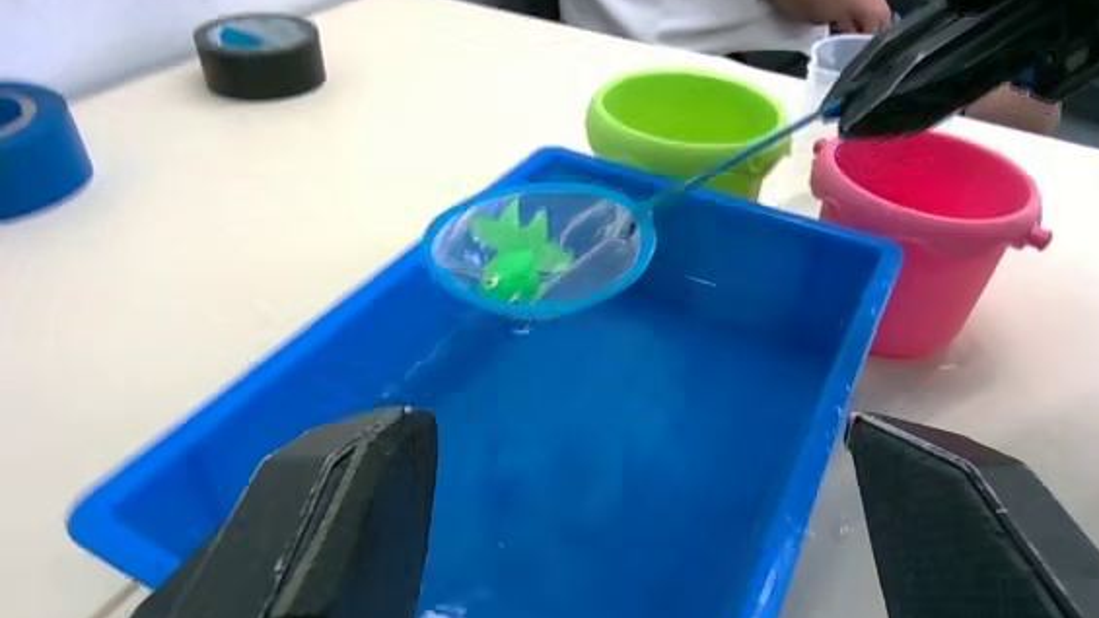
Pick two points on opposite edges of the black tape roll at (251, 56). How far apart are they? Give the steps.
Physical span ≈ 8.7 cm
Edge pixels: (201, 61), (321, 50)
Apparent span = √((321 - 201)² + (61 - 50)²) = 121 px
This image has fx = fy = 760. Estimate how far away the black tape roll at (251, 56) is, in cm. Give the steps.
Depth = focal length · physical span / apparent span = 760 · 8.7 / 121 = 54.6 cm
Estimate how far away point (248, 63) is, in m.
0.563
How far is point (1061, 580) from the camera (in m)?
0.060
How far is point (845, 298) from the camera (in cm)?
33.8
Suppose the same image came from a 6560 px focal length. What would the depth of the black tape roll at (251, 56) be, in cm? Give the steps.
Depth = focal length · physical span / apparent span = 6560 · 8.7 / 121 = 471.7 cm
